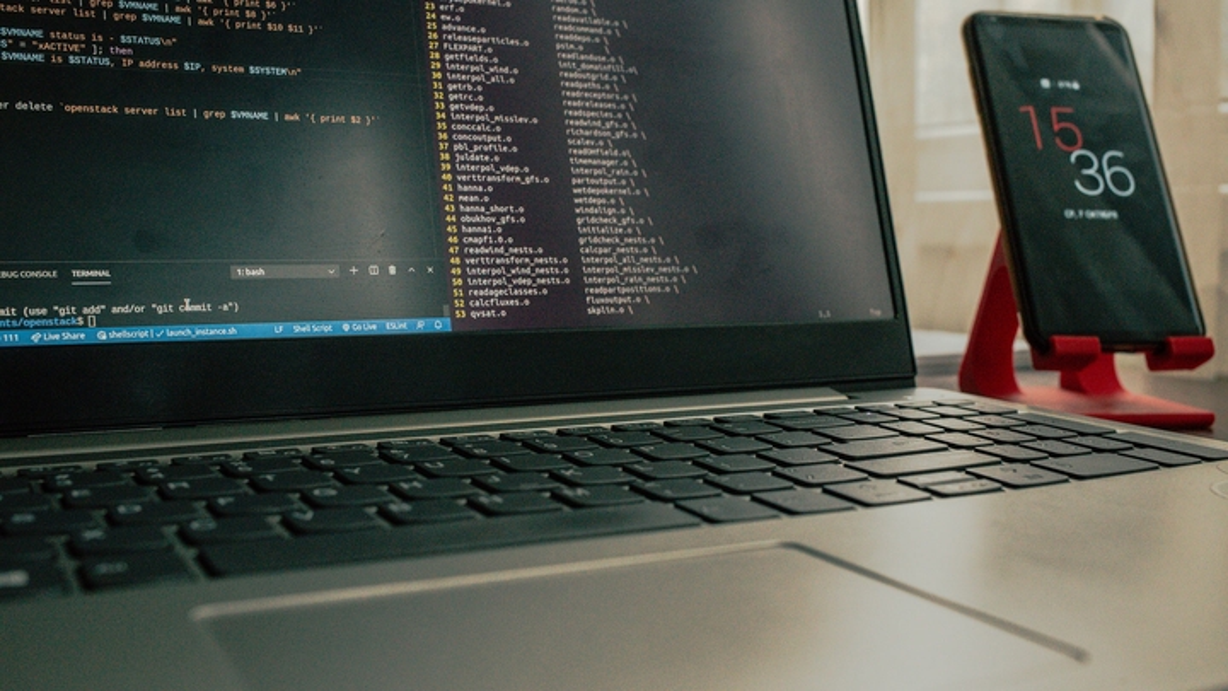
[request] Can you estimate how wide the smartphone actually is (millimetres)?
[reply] 62 millimeters
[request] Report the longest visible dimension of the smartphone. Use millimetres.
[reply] 129 millimeters
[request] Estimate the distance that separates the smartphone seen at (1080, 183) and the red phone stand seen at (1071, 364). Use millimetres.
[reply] 71 millimeters
